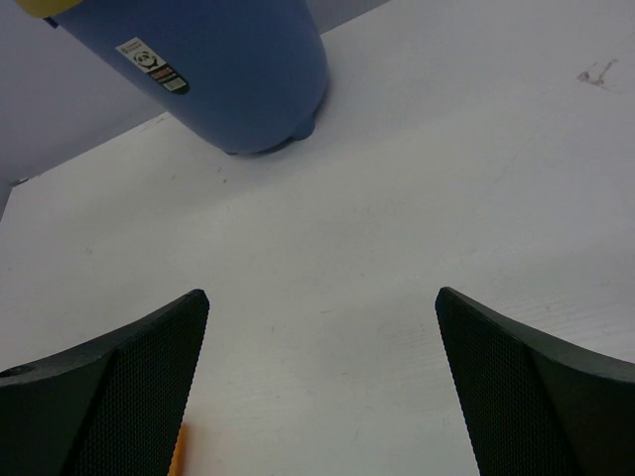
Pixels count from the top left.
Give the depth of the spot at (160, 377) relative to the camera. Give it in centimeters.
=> Estimated at 10.6 centimeters.
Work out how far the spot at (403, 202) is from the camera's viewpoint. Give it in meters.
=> Depth: 0.403 meters.
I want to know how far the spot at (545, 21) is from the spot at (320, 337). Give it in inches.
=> About 16.3 inches.
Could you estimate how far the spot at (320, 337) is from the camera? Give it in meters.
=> Maybe 0.382 meters.
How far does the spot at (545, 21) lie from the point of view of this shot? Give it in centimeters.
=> Maybe 41.8 centimeters.
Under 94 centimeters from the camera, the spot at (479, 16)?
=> yep
